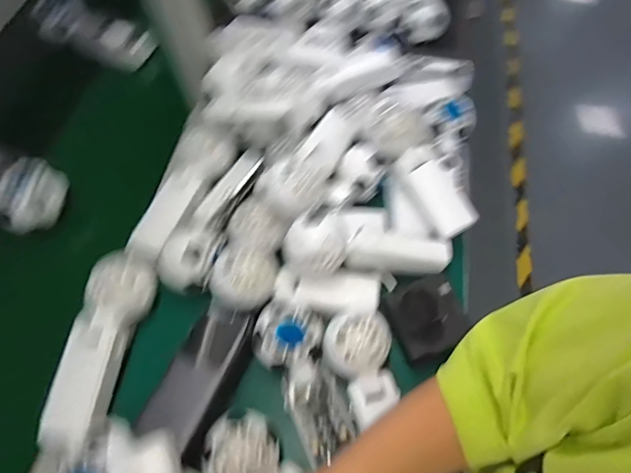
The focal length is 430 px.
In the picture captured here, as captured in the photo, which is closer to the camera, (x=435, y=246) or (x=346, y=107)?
(x=435, y=246)

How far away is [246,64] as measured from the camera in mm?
567

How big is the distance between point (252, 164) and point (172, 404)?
0.905 ft

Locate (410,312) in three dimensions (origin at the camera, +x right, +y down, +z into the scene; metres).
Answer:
(0.096, 0.077, 0.426)

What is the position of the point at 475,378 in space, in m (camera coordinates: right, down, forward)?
(0.126, 0.112, 0.326)

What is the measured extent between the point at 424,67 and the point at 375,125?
0.205 m

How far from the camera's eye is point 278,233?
0.471 meters

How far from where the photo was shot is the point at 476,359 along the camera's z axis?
33.5 cm

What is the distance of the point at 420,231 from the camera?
47.8 centimetres

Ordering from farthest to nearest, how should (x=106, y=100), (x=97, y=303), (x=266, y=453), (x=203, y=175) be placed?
(x=106, y=100) > (x=203, y=175) > (x=97, y=303) > (x=266, y=453)

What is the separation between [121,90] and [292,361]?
0.517 metres

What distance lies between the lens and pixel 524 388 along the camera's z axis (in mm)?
287

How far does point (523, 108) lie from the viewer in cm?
163.2

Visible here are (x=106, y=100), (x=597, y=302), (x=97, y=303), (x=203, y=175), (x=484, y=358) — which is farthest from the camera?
(x=106, y=100)

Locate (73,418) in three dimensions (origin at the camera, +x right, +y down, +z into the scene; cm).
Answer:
(-20.8, 15.9, 39.9)

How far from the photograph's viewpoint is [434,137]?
1.772 ft

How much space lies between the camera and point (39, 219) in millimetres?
522

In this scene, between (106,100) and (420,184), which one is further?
(106,100)

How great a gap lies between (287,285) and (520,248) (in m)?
1.113

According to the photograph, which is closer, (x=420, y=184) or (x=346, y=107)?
(x=420, y=184)

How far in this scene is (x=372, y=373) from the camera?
41.1 cm

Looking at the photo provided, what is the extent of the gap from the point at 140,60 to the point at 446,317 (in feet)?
1.929

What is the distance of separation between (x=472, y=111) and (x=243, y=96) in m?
0.281
